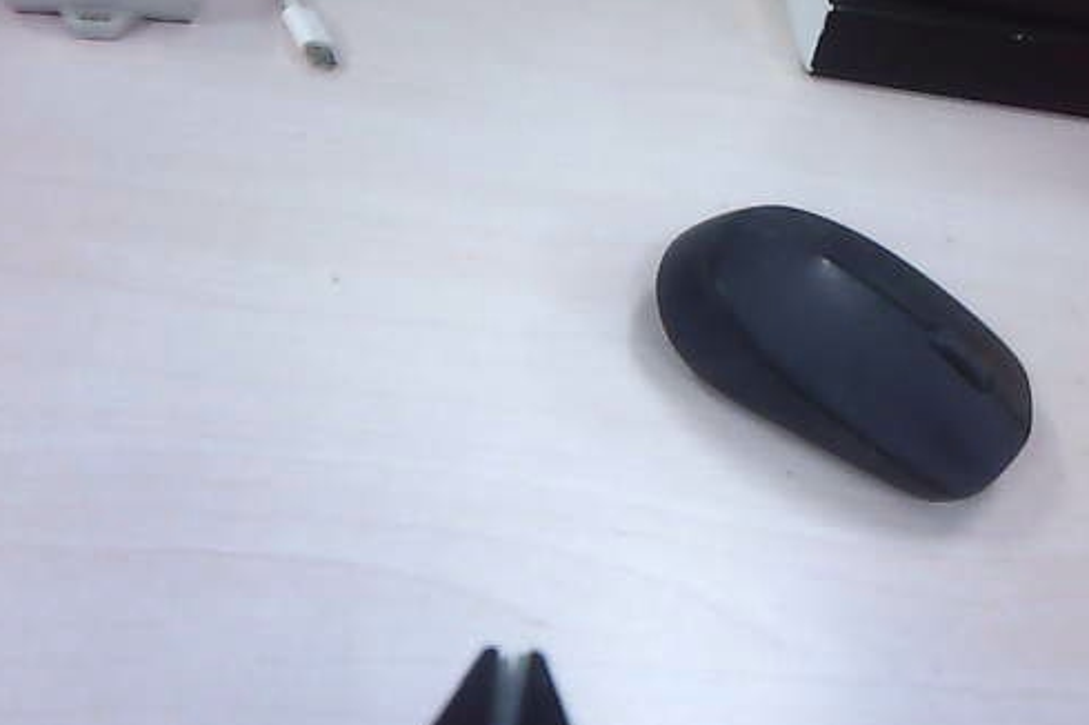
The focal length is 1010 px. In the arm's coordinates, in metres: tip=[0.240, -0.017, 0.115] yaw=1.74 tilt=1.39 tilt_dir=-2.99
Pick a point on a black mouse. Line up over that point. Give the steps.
Black mouse: pixel (845, 352)
Going straight down, the gripper lands: below the image
Error right in the image ≈ 0.069 m
Error up in the image ≈ 0.113 m
Image right, in the arm's axes = (cos(yaw), sin(yaw)) = (cos(1.74), sin(1.74)) = (-0.168, 0.986)
Image up, in the arm's axes = (-sin(yaw), cos(yaw)) = (-0.986, -0.168)
Move = error right * image right + error up * image up = 0.069 * (-0.168, 0.986) + 0.113 * (-0.986, -0.168) = (-0.123, 0.049) m
Goal = tip + move = (0.240, -0.017) + (-0.123, 0.049) = (0.117, 0.032) m
Length of the move = sqrt((-0.123)^2 + 0.049^2) = 0.132 m
Already lined up (within 0.02 m)? 0.132 >= 0.02, so no
